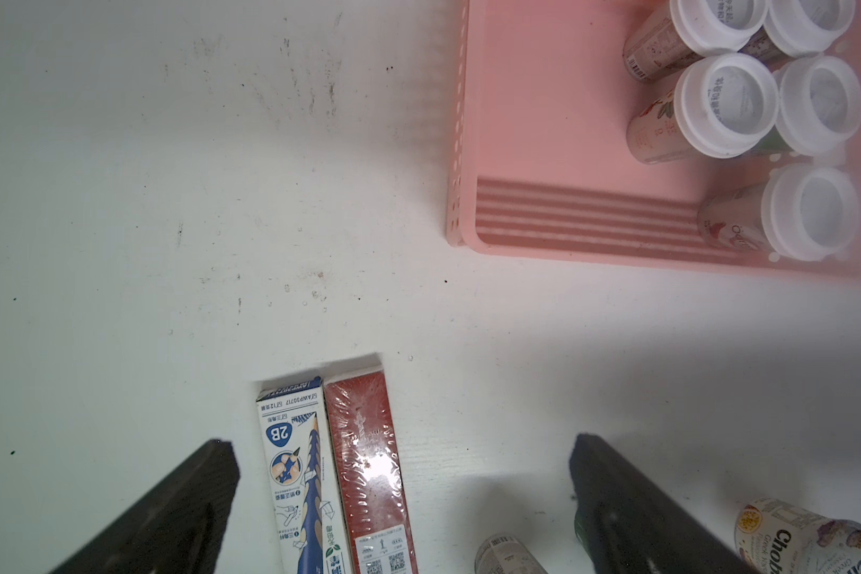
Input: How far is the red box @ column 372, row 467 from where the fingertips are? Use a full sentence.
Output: From the end effector fingertips to the red box @ column 372, row 467 it is 0.205 metres.
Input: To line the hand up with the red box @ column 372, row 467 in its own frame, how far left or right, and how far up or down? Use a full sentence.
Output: To center the red box @ column 372, row 467 on the tool axis, the gripper moves 0.025 metres left and 0.171 metres down.
